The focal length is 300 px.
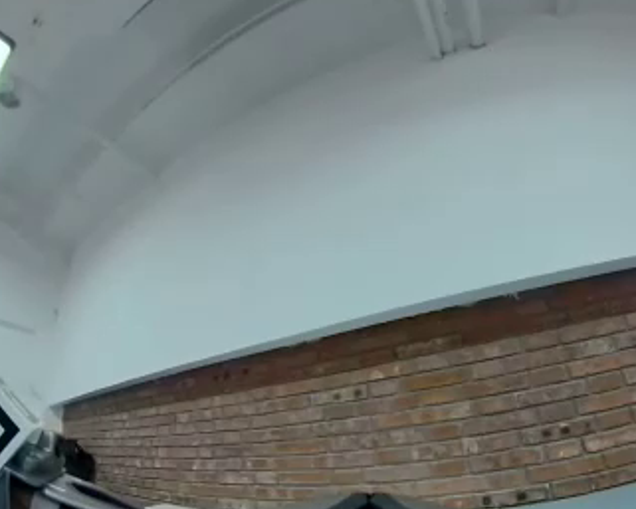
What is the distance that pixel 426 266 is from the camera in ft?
2.900

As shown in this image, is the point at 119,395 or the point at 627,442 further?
the point at 119,395

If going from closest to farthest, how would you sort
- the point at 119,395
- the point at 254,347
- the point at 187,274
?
the point at 254,347 < the point at 187,274 < the point at 119,395

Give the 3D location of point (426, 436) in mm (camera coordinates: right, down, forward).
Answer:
(321, 535, 739)

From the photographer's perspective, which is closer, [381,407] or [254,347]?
[381,407]

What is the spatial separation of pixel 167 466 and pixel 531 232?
1852 mm

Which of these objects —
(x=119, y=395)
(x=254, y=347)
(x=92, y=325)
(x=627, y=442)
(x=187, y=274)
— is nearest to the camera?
(x=627, y=442)

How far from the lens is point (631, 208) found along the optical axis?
64.3cm

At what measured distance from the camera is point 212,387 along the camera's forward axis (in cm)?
126.8

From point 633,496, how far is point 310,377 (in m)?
1.077

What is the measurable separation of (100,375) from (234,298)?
4.126 feet

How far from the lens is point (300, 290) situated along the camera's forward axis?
1083 mm

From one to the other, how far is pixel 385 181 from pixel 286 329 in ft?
2.136

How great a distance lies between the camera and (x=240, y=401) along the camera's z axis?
3.783 ft

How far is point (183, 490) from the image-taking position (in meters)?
1.093

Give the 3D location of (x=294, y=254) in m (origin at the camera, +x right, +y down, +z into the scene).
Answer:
(-0.091, -0.001, 1.178)

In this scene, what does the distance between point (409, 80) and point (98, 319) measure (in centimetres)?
239.1

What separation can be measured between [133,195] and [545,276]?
2.881 metres

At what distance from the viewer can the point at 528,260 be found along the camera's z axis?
0.736m

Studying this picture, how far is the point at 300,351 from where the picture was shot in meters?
1.118

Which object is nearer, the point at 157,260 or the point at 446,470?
the point at 446,470

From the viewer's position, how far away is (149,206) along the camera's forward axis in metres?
2.160

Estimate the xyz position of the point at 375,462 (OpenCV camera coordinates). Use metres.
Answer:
(0.167, 0.645, 0.773)
